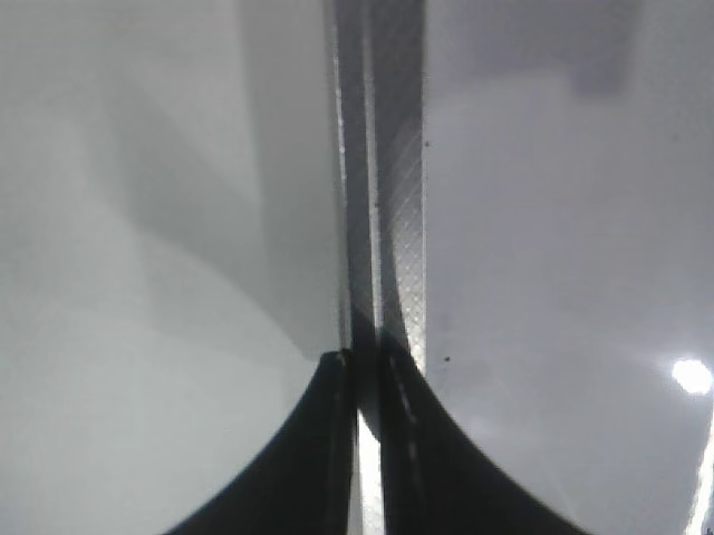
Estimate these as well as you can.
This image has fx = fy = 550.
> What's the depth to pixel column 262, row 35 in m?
0.111 meters
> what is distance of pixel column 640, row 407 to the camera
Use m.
0.163 meters
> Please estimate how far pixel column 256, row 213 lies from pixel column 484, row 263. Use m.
0.054 meters
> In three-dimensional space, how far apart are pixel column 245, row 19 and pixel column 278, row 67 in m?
0.011 meters
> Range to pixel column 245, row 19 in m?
0.110 meters
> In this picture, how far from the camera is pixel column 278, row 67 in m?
0.114 meters
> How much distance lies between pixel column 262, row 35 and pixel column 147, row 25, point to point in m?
0.022 meters
